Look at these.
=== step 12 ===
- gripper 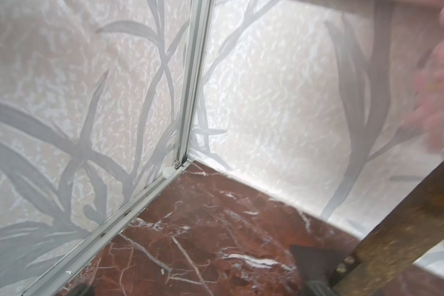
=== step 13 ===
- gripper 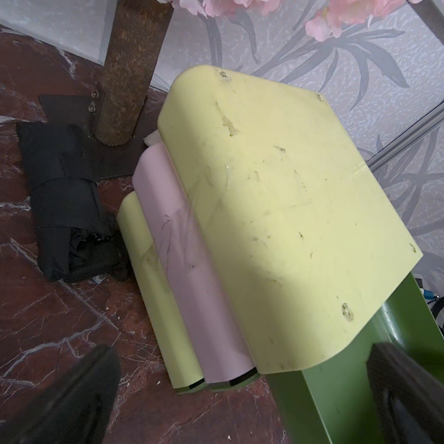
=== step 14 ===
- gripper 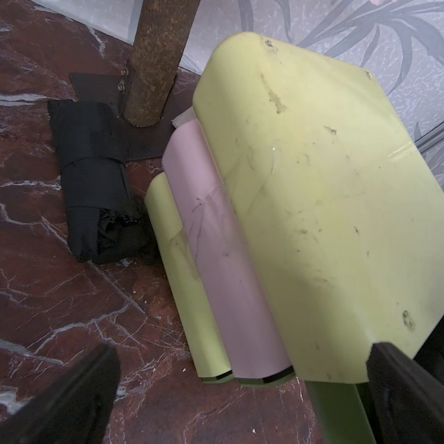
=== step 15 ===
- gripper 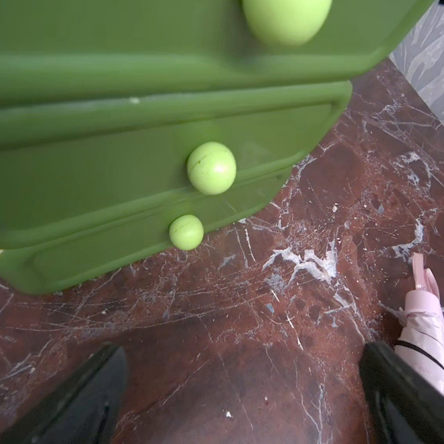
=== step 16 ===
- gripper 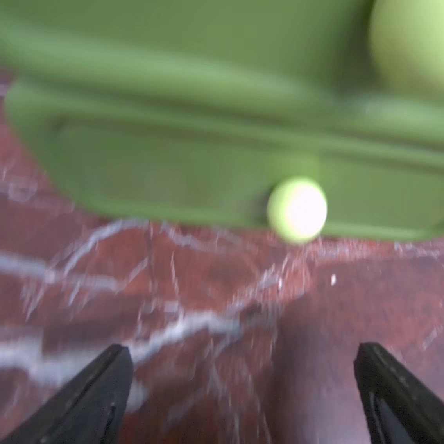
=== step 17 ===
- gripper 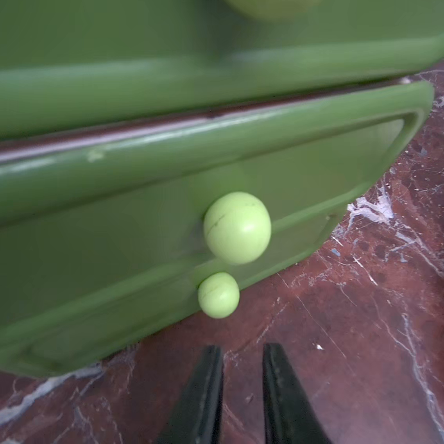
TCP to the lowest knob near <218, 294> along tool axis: 4 cm
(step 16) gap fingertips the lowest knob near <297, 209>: 5 cm
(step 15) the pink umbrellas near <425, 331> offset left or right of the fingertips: right 15 cm
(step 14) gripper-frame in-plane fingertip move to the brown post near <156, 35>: left 9 cm, then up 11 cm
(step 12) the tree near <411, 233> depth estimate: 25 cm
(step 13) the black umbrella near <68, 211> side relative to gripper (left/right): left
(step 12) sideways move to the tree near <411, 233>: right 25 cm
